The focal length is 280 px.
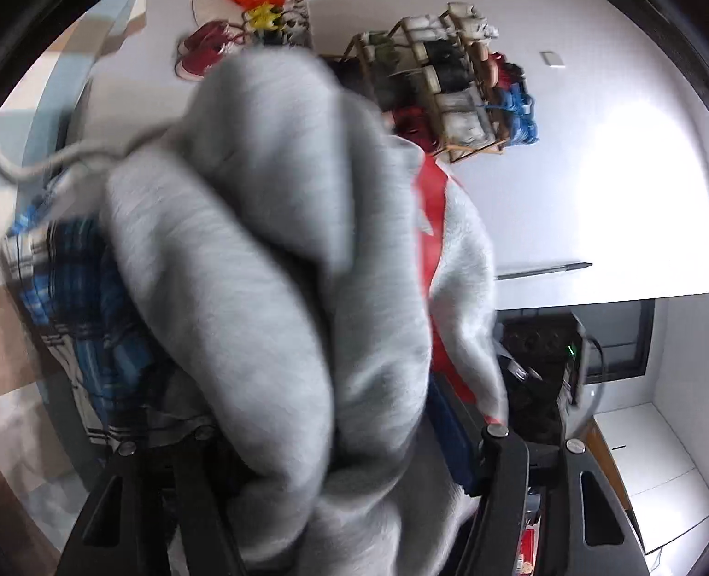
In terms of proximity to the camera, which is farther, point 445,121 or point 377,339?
point 445,121

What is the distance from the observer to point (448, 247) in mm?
127

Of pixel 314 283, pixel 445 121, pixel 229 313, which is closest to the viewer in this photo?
pixel 229 313

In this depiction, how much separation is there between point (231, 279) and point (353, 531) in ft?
0.283

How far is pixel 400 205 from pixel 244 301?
0.051 meters

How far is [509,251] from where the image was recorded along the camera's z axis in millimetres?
1139

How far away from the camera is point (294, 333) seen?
0.239 ft

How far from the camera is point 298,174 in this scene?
7.4 centimetres

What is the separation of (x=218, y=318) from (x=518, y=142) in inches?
48.02

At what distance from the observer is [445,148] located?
948mm

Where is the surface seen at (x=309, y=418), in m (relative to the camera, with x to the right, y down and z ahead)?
(-0.012, 0.034, 0.068)

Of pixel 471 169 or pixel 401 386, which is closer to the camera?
pixel 401 386

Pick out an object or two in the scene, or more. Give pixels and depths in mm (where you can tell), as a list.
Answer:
- blue plaid shirt (80, 314)
- folded grey hoodie (269, 286): 72 mm

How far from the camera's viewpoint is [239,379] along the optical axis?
0.061 metres

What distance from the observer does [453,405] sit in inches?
3.48

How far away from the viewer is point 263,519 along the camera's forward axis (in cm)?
5.6

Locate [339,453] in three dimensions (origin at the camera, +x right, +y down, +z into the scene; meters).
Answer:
(-0.005, 0.052, 0.079)

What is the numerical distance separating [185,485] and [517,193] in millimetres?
1362
